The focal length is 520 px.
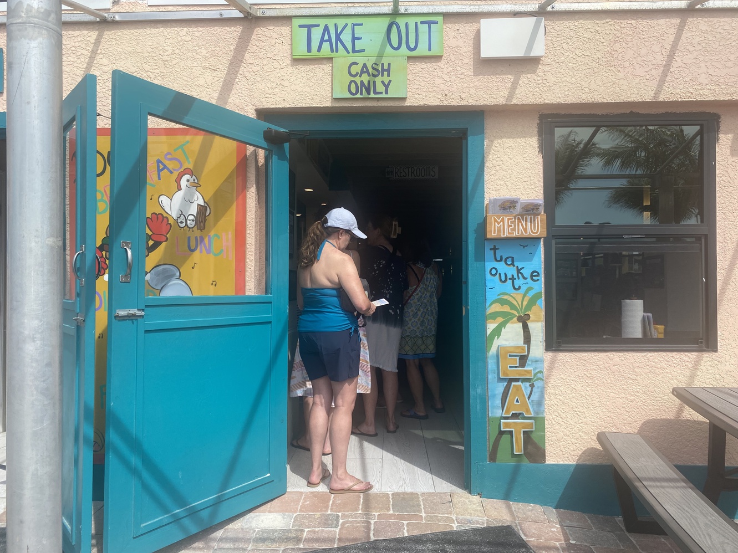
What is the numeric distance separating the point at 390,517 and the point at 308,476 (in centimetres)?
80

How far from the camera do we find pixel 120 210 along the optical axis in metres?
2.43

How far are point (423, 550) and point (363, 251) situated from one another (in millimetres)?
2492

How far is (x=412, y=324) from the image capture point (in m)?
4.70

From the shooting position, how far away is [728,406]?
2602 millimetres

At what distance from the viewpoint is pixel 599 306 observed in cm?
331

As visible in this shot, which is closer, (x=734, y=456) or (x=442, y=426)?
(x=734, y=456)

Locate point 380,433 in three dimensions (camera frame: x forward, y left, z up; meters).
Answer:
(4.41, -0.09, -1.32)

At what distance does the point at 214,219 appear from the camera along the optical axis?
3.16 m

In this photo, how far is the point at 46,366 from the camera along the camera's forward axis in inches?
67.5

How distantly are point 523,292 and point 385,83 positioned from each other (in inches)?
60.2

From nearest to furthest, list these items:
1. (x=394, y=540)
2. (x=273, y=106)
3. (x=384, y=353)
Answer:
(x=394, y=540), (x=273, y=106), (x=384, y=353)

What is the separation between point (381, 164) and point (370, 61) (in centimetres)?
384

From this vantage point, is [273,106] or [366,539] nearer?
[366,539]

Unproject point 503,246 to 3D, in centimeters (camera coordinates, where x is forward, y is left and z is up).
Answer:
(320, -82, 18)

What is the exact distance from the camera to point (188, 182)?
10.1ft

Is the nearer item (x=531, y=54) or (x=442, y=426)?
(x=531, y=54)

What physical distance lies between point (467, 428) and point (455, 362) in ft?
14.0

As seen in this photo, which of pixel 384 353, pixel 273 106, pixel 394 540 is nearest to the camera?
pixel 394 540

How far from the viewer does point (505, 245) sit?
10.5ft

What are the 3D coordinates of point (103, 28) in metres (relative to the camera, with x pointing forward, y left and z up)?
(3.24, 1.64, 1.54)

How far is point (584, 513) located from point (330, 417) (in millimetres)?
1738

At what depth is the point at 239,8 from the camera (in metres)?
3.08
